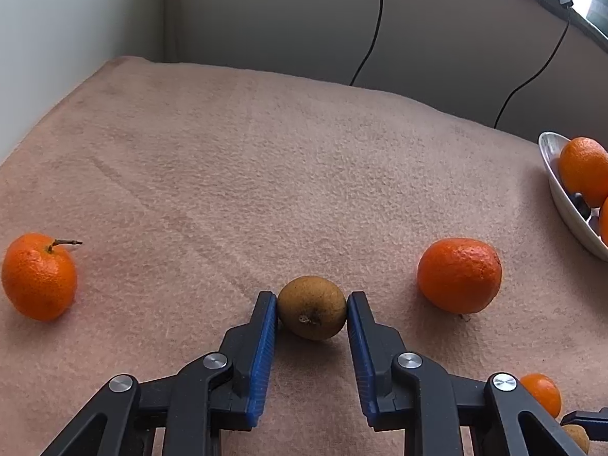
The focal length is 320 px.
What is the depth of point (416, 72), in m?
0.379
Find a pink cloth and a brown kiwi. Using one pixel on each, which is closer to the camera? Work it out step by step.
Pink cloth: at (205, 187), depth: about 16.0 cm
Brown kiwi: at (311, 303), depth: about 11.0 cm
Comparison: 11.0 < 16.0
Answer: brown kiwi
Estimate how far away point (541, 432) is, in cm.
4.6
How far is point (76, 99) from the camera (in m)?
0.185
